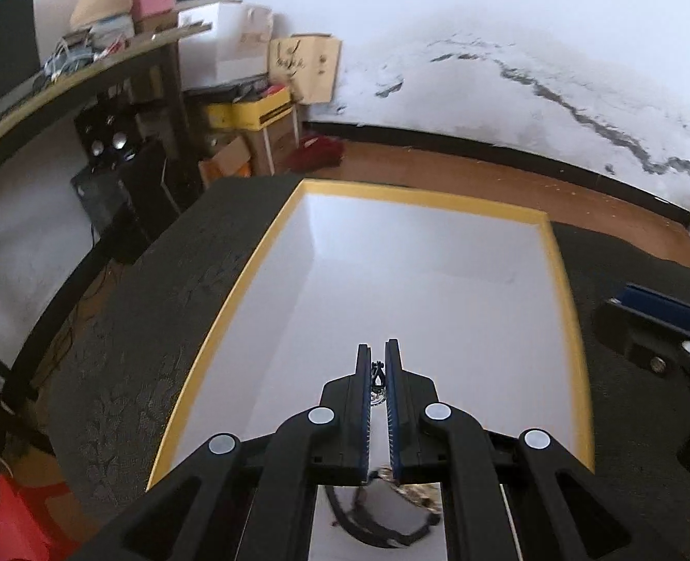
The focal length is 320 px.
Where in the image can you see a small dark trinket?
(378,375)

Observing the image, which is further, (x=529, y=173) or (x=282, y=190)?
(x=529, y=173)

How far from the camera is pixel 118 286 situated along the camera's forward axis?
1.211 ft

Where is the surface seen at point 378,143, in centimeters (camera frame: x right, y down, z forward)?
(16.5, -72.1, 155.9)

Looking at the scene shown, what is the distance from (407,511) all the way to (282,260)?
9.48 inches

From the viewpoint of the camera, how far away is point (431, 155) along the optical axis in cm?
146.4

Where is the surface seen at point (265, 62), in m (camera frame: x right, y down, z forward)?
(-0.404, -1.033, 1.221)

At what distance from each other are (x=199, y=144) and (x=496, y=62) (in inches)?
53.28

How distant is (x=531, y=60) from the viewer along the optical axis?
973 mm

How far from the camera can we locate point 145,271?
1.264ft

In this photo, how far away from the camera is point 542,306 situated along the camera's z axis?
23.5 centimetres

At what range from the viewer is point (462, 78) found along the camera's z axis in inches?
45.89

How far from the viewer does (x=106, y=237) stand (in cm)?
96.4

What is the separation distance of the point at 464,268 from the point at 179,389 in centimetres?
32.7

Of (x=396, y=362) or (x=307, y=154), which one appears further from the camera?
(x=307, y=154)

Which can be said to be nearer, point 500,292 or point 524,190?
point 500,292

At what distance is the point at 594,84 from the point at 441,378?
1.580m

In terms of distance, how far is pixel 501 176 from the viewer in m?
1.329
